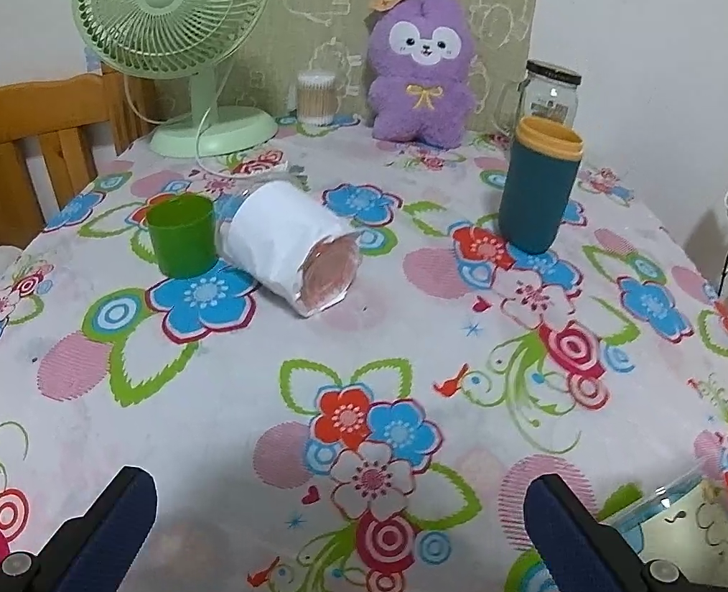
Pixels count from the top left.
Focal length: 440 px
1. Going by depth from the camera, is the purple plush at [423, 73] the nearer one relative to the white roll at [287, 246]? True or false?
False
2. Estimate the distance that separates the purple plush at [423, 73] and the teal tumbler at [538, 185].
26.1 centimeters
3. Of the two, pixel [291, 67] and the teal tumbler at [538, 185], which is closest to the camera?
The teal tumbler at [538, 185]
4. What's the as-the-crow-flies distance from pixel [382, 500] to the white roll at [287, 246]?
15.0 centimeters
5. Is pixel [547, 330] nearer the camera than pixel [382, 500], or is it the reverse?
Pixel [382, 500]
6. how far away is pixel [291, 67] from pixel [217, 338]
48.5 centimeters
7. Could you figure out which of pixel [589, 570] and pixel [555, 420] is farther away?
Pixel [555, 420]
